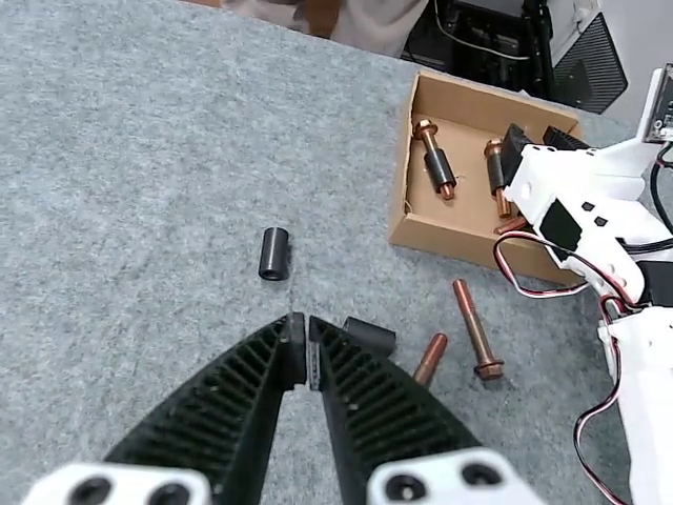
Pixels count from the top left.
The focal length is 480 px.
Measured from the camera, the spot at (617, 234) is 27.5 cm away.
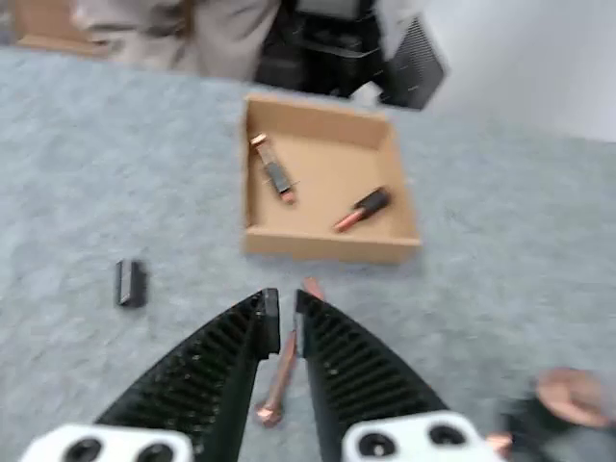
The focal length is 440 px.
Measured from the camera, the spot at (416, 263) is 40.8 cm away.
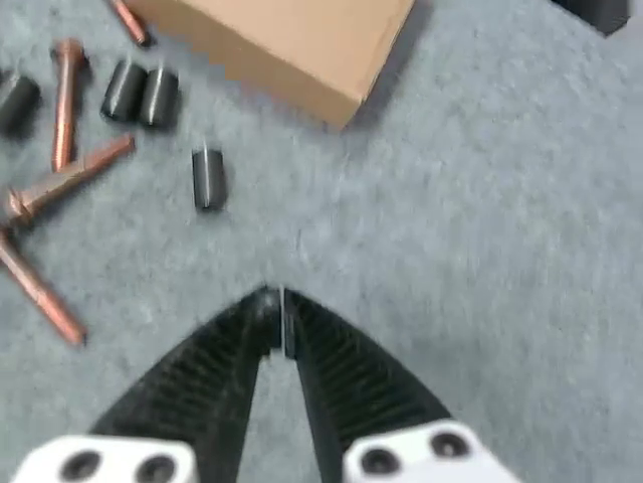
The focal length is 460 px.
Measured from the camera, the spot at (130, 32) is 27.8 cm away.
